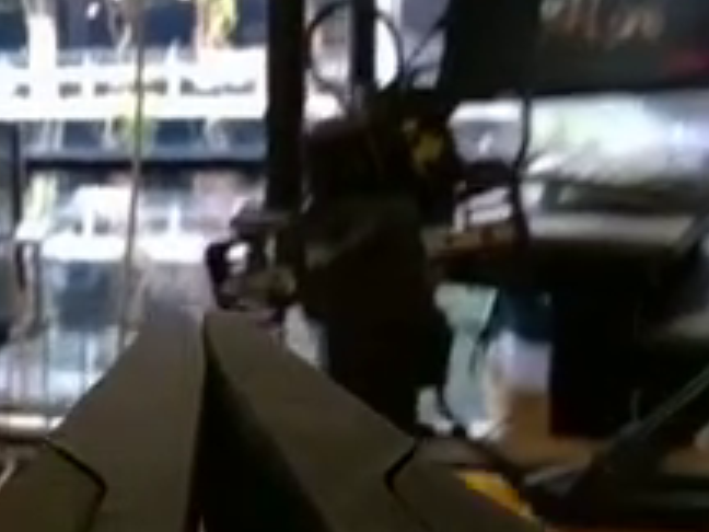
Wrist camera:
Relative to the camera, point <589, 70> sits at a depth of 49 in.
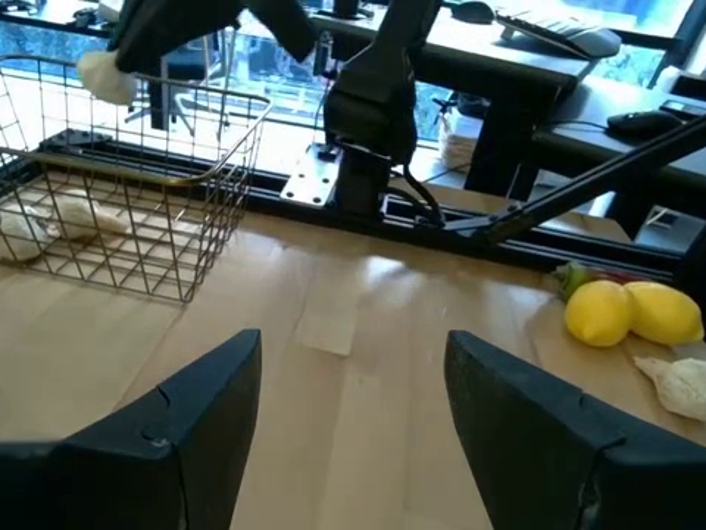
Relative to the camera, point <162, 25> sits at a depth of 11 in.
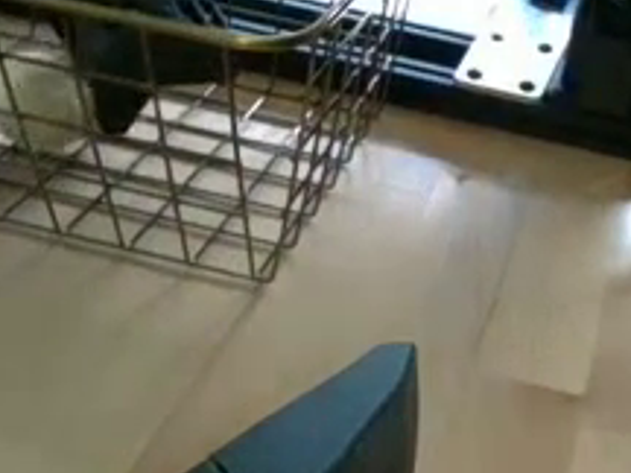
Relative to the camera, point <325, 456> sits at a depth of 3 in.
